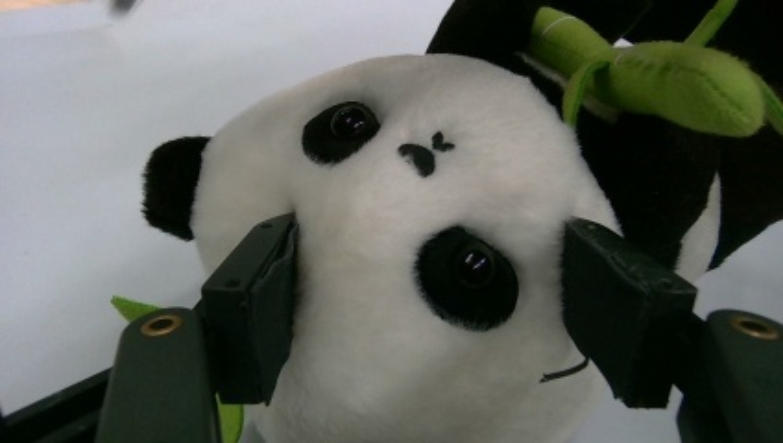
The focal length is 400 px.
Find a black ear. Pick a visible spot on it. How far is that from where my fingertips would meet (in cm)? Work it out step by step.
Where the fingertips would meet: at (425, 248), depth: about 11.4 cm
Black ear: at (172, 170), depth: about 10.4 cm
Forward = object depth - fingertip depth = 10.4 - 11.4 = -1.0 cm
Right of the fingertips: about -6.7 cm
Down from the fingertips: about -2.1 cm
Total distance = sqrt(forward^2 + right^2 + down^2) = sqrt((-1.0)^2 + (-6.7)^2 + (-2.1)^2) = 7.1 cm
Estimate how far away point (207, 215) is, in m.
0.100
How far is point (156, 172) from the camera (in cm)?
10.5
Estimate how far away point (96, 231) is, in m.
0.172
